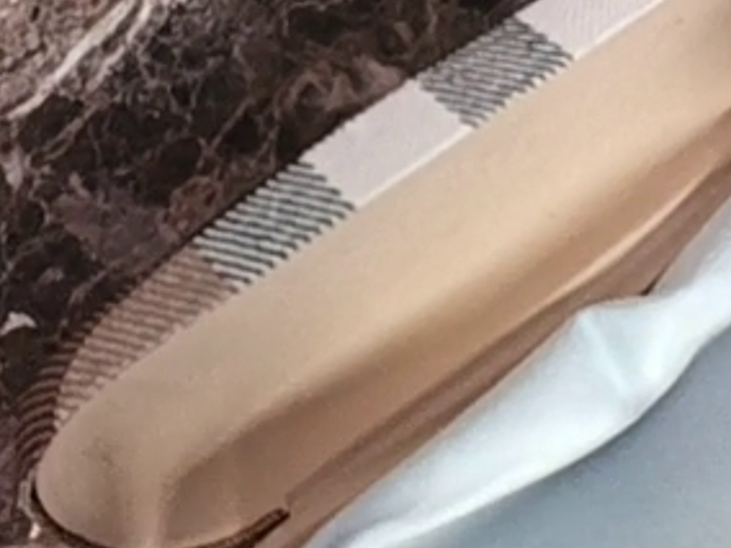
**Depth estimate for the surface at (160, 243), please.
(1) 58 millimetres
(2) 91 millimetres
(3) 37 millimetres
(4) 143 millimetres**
4

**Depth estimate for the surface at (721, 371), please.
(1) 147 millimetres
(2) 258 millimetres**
1

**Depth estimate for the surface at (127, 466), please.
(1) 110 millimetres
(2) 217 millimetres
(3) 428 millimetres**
1

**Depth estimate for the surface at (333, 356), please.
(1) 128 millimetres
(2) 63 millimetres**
1

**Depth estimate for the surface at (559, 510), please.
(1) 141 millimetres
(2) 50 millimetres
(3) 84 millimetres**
1

